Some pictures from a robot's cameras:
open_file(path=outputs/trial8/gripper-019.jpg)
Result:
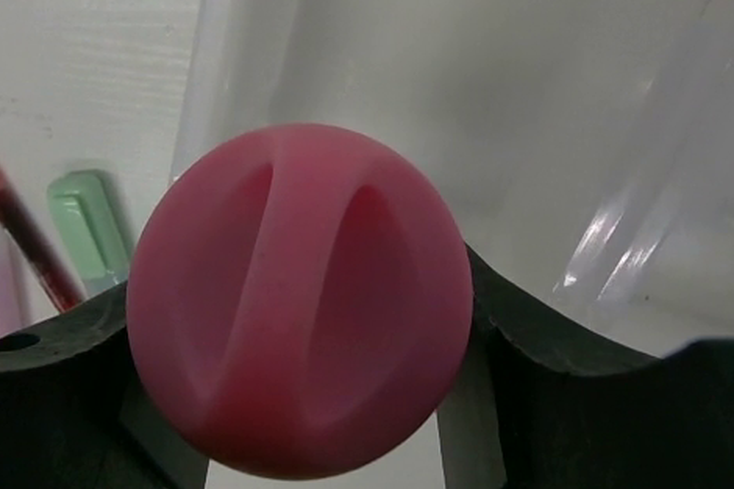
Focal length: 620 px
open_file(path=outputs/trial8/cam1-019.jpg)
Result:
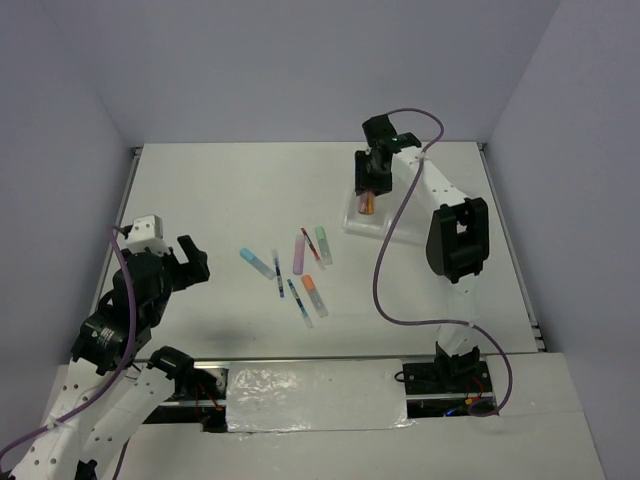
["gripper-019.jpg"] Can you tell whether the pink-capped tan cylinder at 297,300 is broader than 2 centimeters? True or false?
True.
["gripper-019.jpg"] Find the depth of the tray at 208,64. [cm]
24.0 centimeters.
